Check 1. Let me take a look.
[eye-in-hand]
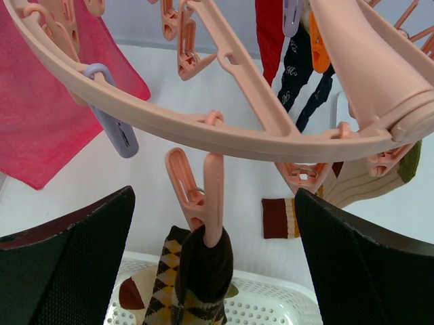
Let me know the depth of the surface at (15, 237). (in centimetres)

Somewhere near 8.0 centimetres.

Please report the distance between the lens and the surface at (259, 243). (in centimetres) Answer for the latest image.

Close to 44.2 centimetres.

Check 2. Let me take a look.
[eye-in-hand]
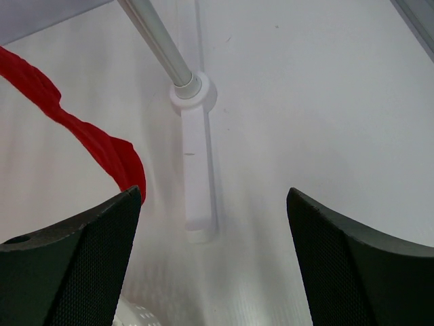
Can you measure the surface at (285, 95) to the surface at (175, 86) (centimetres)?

roughly 13.4 centimetres

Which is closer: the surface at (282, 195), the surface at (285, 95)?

The surface at (282, 195) is nearer the lens.

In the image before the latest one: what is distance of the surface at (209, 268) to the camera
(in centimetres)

Looks like 14.1 centimetres.

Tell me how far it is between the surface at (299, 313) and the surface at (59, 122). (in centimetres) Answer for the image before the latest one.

~49.9 centimetres

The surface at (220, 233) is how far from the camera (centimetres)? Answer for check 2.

28.1 centimetres.

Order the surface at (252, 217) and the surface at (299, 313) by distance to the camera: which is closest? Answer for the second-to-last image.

That's the surface at (299, 313).

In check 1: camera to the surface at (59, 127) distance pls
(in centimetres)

The depth is 47.2 centimetres.

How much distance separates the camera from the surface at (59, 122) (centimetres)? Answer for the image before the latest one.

About 46.5 centimetres from the camera.

